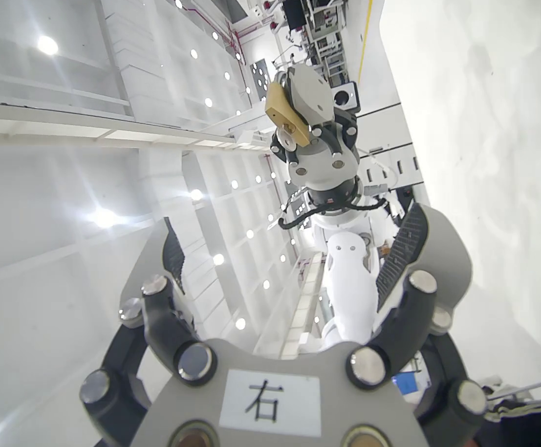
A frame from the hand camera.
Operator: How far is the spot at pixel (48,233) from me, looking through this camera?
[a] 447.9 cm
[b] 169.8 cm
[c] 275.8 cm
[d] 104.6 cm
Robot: [c] 275.8 cm
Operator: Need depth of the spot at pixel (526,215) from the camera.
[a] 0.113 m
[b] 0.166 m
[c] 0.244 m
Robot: [c] 0.244 m
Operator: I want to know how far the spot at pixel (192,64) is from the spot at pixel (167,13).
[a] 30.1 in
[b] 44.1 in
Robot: [b] 44.1 in
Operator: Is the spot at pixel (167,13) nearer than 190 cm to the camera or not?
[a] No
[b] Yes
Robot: [a] No
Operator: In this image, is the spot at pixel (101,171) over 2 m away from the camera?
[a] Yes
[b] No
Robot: [a] Yes
